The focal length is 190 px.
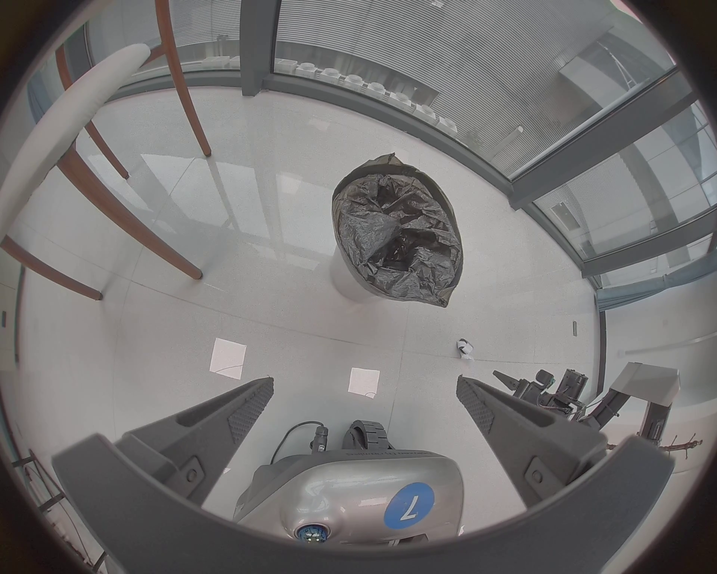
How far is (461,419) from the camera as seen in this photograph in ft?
1.744

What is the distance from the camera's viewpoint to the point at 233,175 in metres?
0.475

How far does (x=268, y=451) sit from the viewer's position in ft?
1.183

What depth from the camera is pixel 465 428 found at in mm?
530

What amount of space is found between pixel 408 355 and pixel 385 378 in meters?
0.092

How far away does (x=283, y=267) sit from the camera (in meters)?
0.473

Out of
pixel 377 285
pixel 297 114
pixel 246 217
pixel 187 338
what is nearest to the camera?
pixel 377 285

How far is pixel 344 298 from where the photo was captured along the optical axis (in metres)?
0.504

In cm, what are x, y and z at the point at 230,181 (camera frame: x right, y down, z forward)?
(-38.6, -31.9, 46.9)

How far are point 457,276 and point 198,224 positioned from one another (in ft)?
2.086

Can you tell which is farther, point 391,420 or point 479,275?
point 479,275

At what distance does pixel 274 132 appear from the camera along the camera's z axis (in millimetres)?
545

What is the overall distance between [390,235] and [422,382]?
43.3cm

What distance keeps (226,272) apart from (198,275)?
0.070 meters

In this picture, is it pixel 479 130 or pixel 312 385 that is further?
pixel 479 130

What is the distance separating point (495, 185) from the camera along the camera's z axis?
86.7 centimetres

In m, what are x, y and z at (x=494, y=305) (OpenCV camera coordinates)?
(0.530, 0.071, 0.672)

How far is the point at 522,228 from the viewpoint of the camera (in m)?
0.883

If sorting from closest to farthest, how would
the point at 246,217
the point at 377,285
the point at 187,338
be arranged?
1. the point at 377,285
2. the point at 187,338
3. the point at 246,217

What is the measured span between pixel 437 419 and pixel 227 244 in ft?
2.570

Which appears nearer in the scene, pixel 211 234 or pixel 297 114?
pixel 211 234

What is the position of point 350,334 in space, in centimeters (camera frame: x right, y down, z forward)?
(-2.4, 11.8, 48.8)

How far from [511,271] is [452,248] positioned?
2.220 ft
